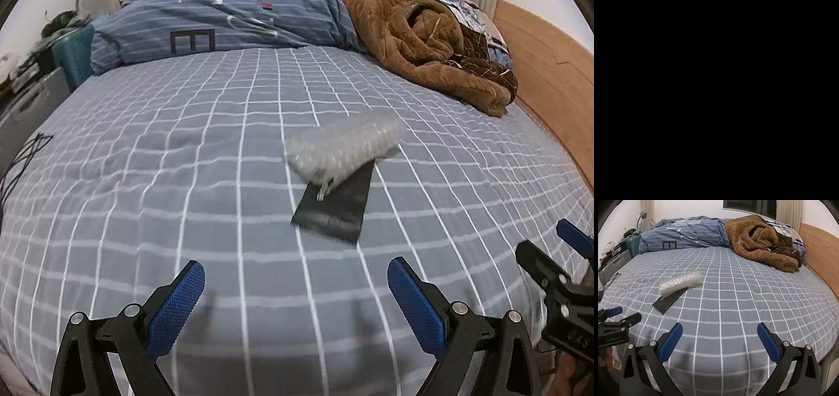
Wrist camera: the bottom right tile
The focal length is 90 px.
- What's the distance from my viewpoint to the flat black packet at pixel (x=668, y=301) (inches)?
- Its depth is about 9.2 inches.
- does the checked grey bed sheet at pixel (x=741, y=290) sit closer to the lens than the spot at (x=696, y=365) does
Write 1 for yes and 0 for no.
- 0
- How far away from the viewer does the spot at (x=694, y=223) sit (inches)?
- I'd say 24.4 inches.
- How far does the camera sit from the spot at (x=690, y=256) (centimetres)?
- Depth: 53.3 centimetres.
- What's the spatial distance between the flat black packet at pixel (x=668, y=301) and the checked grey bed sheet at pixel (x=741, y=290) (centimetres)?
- Just about 22.3 centimetres.
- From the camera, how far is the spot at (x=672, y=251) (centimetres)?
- 61.7 centimetres or so.
